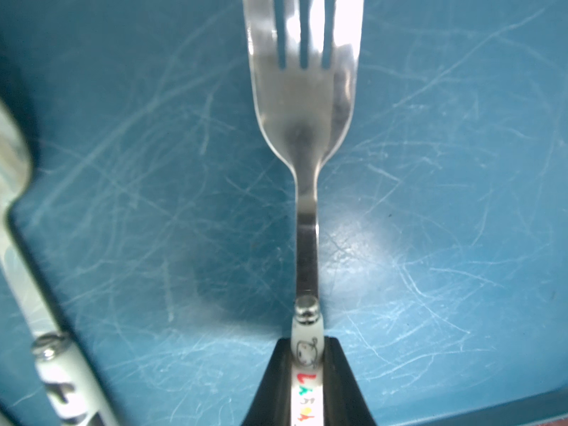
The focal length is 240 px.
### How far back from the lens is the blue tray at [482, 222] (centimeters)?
8.9

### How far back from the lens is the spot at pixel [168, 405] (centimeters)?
11.3

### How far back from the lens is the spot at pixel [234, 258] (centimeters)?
8.6

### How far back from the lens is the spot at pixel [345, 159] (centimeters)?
7.6

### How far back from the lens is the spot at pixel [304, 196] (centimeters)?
7.3

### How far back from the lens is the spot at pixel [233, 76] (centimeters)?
6.6

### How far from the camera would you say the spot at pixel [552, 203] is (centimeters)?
8.8

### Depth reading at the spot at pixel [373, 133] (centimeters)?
7.3

